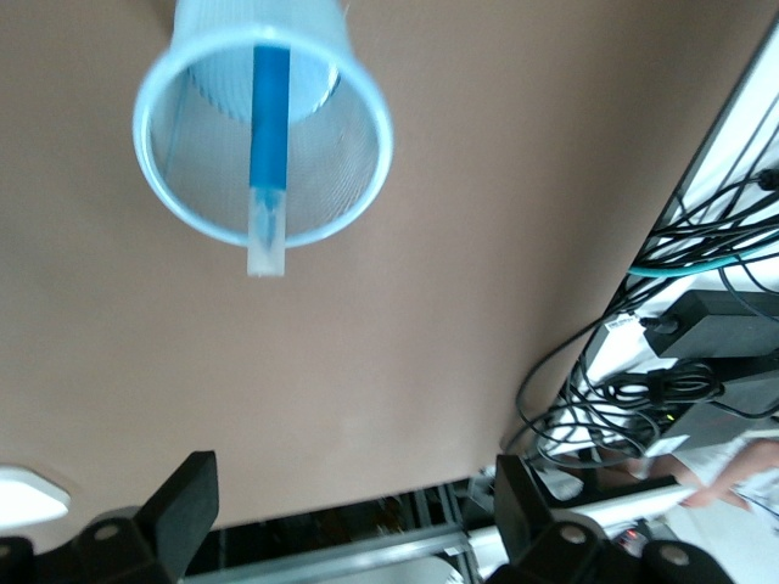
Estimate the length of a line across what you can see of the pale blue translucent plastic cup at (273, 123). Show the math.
Physical span ≈ 8.6 cm
Edge pixels: (134, 123), (390, 123)
Apparent span = 390 - 134 = 256 px
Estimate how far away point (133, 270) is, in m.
0.317
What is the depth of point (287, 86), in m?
0.195
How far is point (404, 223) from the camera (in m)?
0.335
